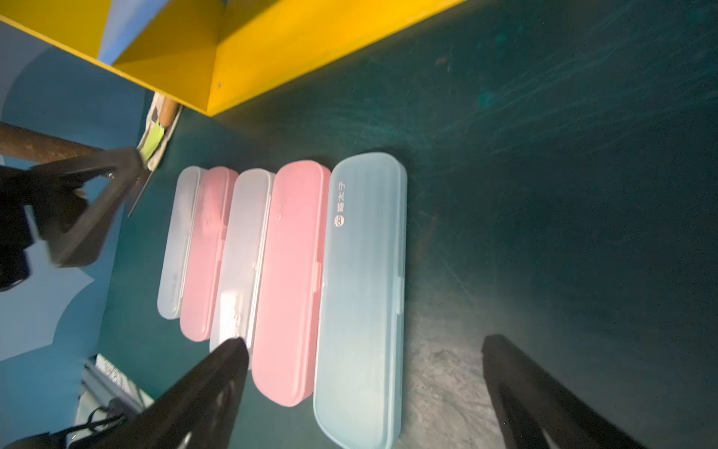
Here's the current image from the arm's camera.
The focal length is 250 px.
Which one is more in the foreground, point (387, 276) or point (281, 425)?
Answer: Point (387, 276)
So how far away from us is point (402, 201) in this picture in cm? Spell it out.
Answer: Twenty-one centimetres
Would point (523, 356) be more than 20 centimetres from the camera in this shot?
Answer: No
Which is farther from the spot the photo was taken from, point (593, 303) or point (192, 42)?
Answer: Point (192, 42)
